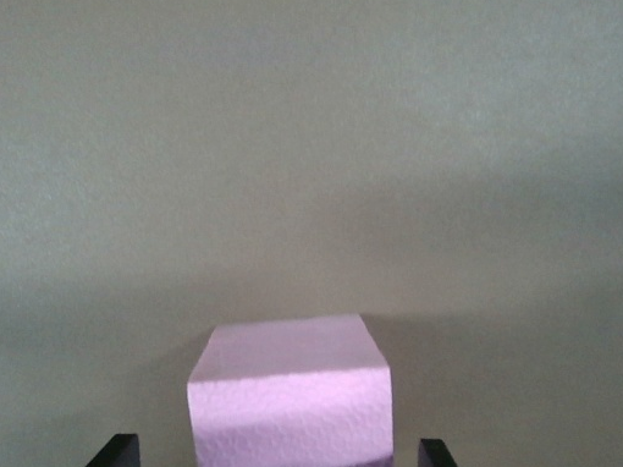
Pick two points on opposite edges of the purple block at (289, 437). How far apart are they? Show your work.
True span ~ 5.7 cm
Edge pixels: (196, 446), (392, 429)
Span in the image = sqrt((392 - 196)**2 + (446 - 429)**2) = 197 px
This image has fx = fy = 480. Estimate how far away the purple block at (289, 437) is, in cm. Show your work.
Distance from the camera = focal length * true span / span in the image = 480 * 5.7 / 197 = 13.9 cm
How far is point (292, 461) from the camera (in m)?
0.14
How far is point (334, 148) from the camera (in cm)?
18.4
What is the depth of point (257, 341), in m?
0.17
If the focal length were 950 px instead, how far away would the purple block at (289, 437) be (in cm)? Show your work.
Distance from the camera = focal length * true span / span in the image = 950 * 5.7 / 197 = 27.5 cm
